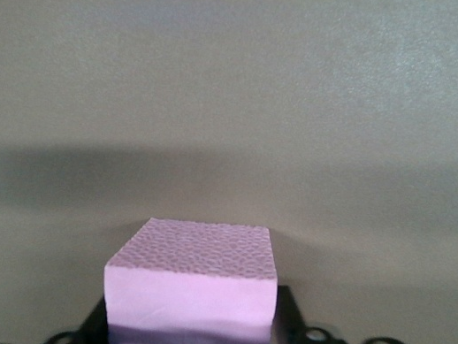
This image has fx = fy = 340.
In the wrist camera image, pointing straight at the lilac block near (x=194, y=286) requires the gripper to move up.
